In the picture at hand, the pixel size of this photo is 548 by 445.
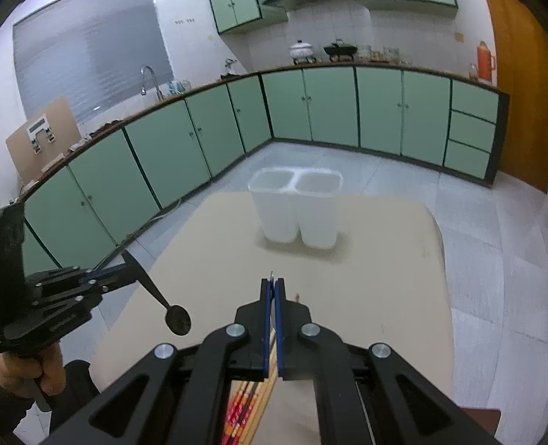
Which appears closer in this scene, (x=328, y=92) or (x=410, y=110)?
(x=410, y=110)

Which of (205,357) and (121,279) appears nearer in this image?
(205,357)

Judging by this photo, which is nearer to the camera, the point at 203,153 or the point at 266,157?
the point at 203,153

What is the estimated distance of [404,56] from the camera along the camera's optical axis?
53.74 inches

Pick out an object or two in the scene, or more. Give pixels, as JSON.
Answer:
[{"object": "black spoon", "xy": [176, 318]}]

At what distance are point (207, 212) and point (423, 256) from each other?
0.503 metres

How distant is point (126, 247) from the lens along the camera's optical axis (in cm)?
138.4

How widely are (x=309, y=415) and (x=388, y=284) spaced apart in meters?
0.231

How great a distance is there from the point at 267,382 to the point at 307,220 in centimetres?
26.2

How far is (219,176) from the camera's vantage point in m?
1.912

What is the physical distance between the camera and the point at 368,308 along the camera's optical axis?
0.989 ft

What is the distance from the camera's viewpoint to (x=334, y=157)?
5.983ft

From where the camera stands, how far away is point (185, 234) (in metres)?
0.519

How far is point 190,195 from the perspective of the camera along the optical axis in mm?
1743

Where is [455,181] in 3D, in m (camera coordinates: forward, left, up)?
(1.293, -1.367, 0.324)

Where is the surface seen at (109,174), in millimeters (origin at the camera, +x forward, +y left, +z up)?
(1154, 1051, 320)

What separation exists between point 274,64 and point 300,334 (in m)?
2.867

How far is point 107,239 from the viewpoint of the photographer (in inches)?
49.03
